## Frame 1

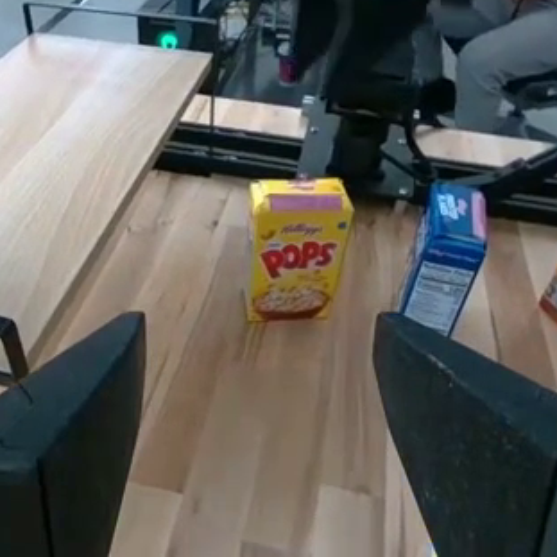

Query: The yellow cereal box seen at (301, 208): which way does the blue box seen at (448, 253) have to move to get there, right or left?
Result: left
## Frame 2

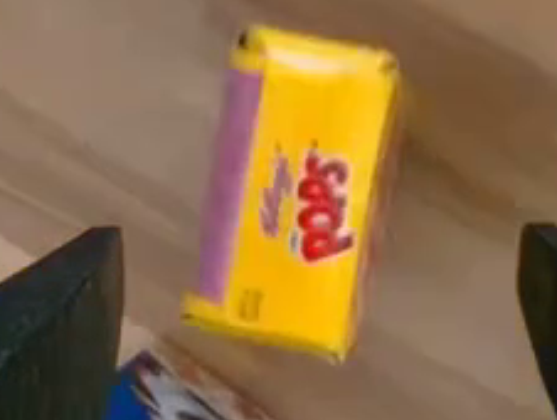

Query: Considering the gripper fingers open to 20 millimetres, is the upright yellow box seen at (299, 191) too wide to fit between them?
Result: yes
